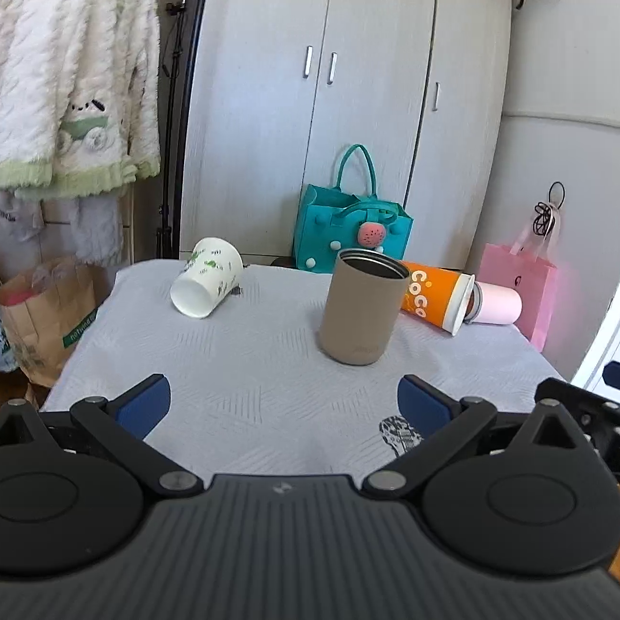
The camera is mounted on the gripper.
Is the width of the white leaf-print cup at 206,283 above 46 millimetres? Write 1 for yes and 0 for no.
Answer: 1
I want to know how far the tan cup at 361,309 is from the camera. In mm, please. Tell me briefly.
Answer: 327 millimetres from the camera.
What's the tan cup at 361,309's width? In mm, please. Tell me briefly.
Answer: Maybe 72 millimetres.
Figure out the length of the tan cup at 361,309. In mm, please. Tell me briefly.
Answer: Around 122 millimetres long.
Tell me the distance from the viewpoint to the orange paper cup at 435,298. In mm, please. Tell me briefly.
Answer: Its depth is about 430 millimetres.
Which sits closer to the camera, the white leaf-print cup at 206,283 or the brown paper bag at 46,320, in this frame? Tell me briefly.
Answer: The closer one is the white leaf-print cup.
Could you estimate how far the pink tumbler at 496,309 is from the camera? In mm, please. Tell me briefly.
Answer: Close to 469 millimetres.
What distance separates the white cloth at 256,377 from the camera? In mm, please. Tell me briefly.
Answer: I'd say 321 millimetres.
